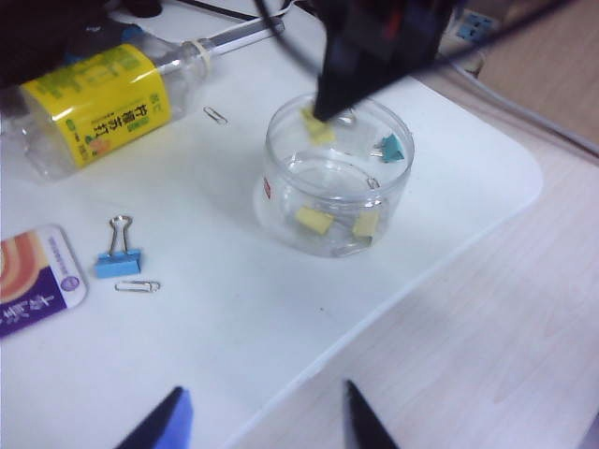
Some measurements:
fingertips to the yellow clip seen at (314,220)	0.215 m
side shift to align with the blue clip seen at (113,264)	left 0.115 m
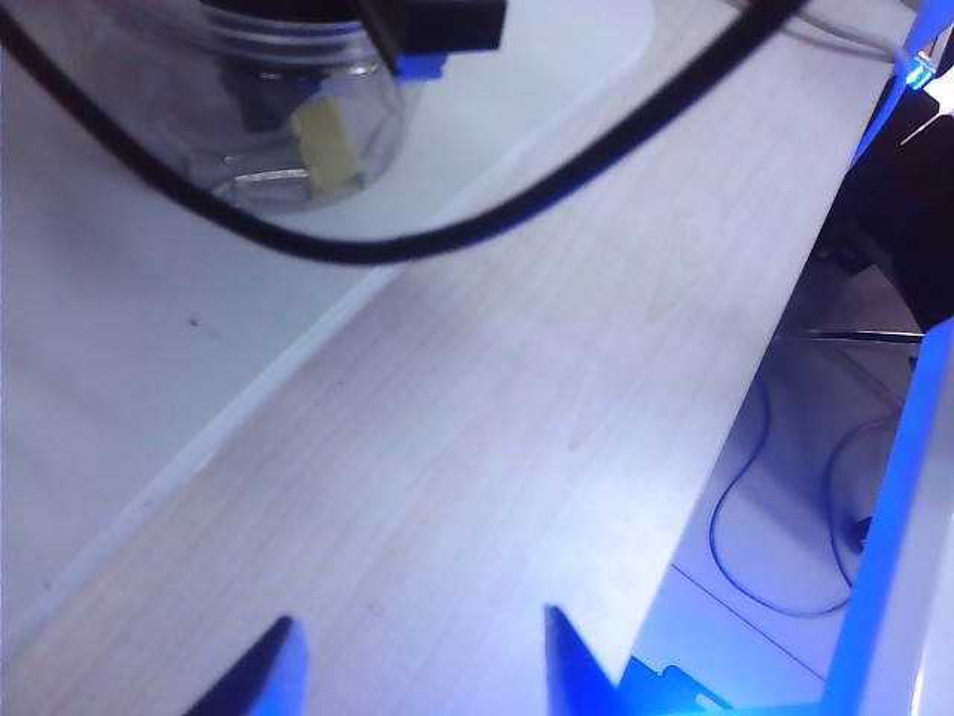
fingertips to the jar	0.151 m
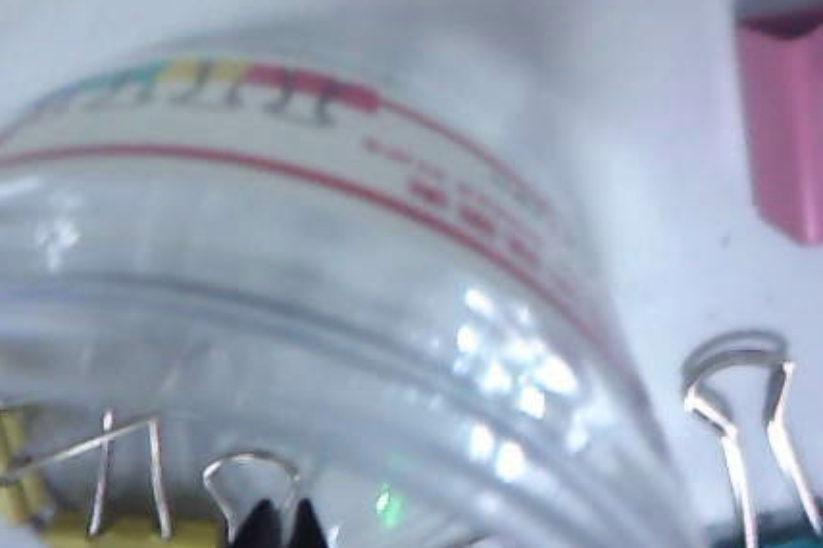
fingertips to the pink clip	0.074 m
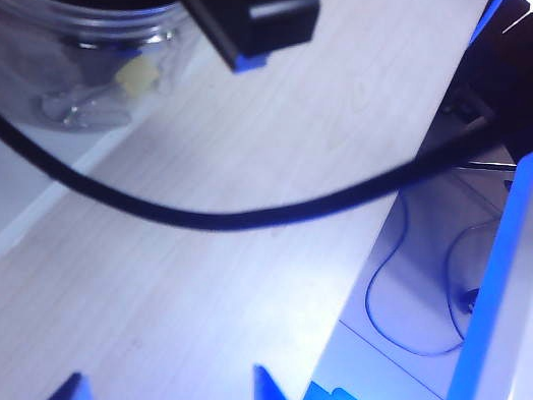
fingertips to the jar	0.124 m
